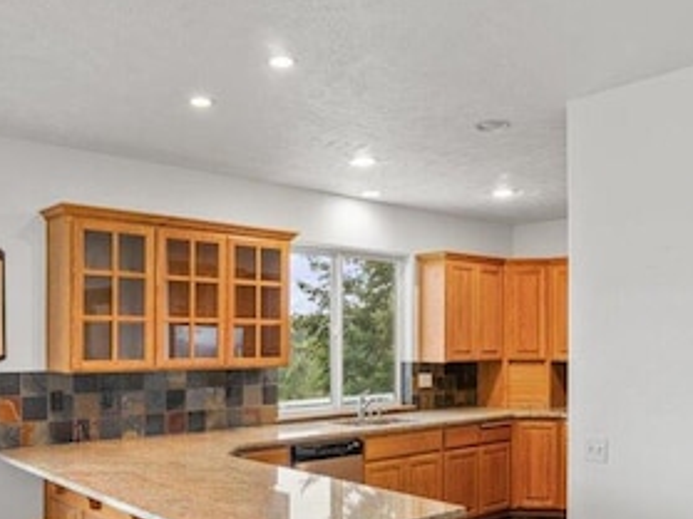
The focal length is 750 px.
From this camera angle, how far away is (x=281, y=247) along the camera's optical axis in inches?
198

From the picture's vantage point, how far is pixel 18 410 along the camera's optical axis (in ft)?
13.2

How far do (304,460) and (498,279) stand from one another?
2.89 meters

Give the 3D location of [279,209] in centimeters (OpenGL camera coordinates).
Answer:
(-48, 33, -535)

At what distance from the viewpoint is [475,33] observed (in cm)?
281

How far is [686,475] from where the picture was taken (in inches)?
117

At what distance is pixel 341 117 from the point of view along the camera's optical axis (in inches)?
149

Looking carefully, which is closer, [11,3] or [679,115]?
[11,3]

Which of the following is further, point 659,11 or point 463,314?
point 463,314

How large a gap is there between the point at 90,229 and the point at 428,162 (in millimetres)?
2045

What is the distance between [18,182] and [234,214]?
141 cm

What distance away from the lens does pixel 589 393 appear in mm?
3330

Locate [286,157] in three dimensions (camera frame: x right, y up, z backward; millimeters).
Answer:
(-360, 591, -4549)

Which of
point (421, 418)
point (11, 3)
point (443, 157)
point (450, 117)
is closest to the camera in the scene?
point (11, 3)

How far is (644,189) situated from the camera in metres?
3.23

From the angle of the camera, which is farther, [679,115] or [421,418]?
[421,418]

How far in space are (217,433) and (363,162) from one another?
6.40 feet

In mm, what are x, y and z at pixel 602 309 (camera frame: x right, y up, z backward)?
(1126, -230, -3319)

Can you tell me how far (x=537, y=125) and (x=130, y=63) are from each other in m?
2.04

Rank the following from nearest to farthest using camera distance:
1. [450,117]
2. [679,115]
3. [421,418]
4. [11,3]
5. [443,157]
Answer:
[11,3], [679,115], [450,117], [443,157], [421,418]

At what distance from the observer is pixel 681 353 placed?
304cm

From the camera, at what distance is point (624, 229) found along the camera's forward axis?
3.28 meters

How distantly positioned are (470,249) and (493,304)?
0.54 meters
